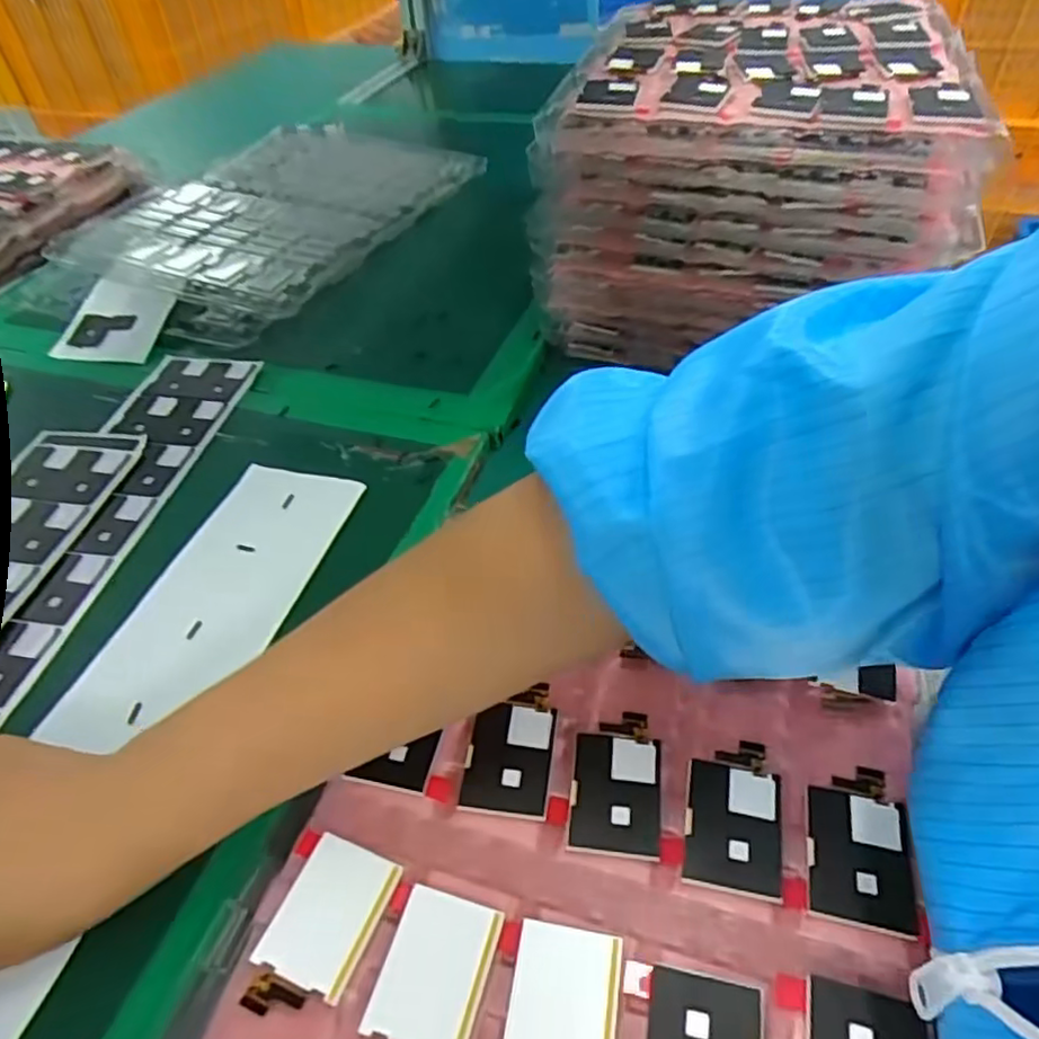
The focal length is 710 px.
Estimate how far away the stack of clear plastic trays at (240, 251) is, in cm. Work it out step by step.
Endpoints: (48, 253), (485, 160)
Actual size ≈ 42.9 cm
Apparent size = sqrt((485 - 48)^2 + (253 - 160)^2) = 447 px
Depth = focal length * actual size / apparent size = 710 * 42.9 / 447 = 68.1 cm
